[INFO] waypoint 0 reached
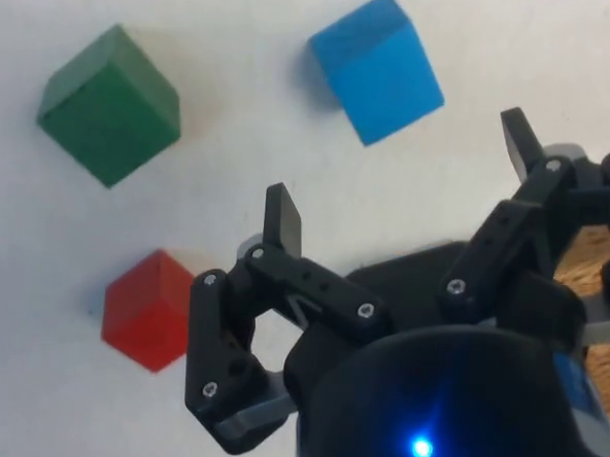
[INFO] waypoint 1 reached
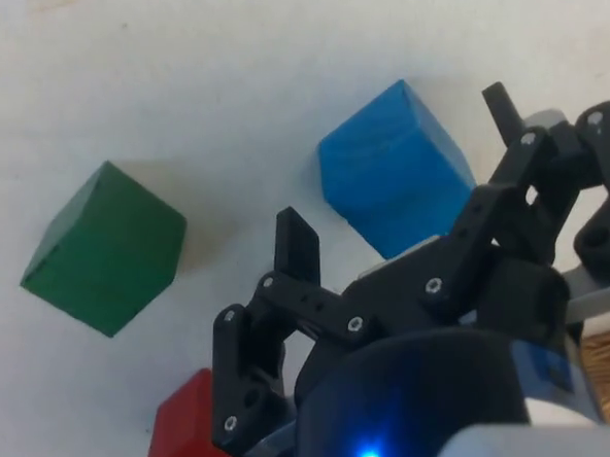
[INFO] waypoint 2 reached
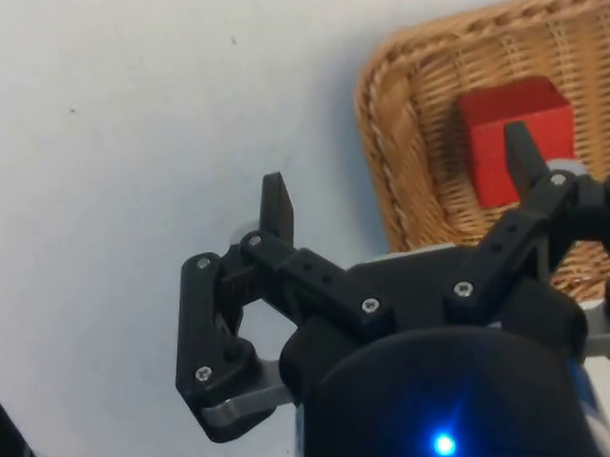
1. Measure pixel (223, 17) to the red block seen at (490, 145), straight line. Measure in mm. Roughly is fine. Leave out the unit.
168
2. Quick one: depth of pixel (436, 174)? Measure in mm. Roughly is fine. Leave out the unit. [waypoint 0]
422
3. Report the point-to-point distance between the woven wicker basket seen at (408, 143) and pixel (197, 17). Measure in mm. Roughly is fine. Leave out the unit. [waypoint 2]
142
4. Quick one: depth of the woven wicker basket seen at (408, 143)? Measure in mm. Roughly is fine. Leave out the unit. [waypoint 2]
370
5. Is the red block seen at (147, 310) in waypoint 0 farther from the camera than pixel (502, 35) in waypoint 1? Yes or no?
Yes
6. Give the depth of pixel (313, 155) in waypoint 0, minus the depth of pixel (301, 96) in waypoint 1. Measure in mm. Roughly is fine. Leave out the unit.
111
